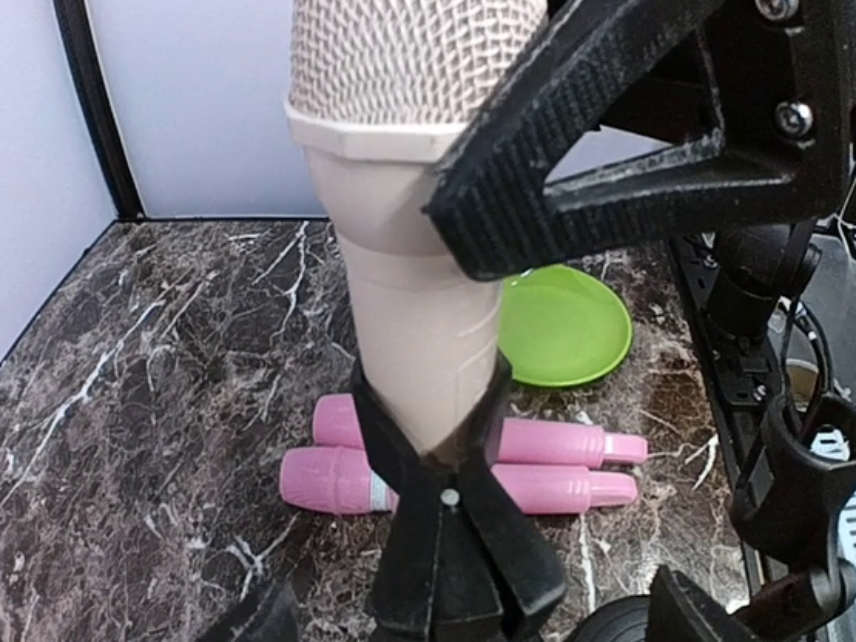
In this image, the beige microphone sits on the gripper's left.
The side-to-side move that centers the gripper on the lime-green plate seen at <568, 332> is 8.9 centimetres right.
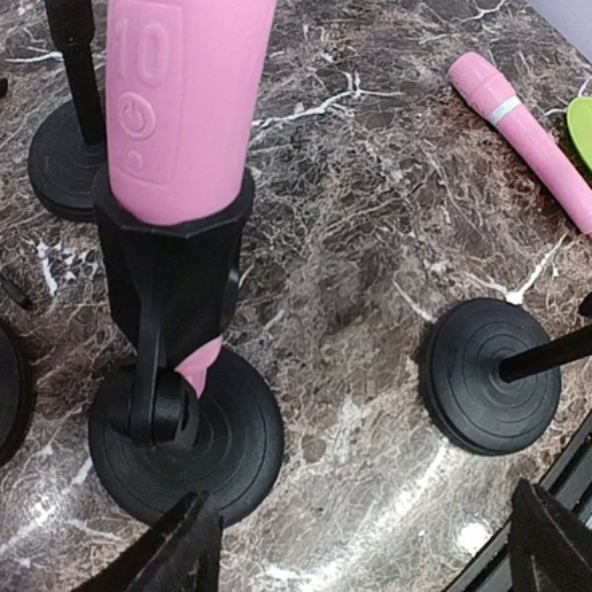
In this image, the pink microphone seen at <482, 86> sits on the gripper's right.
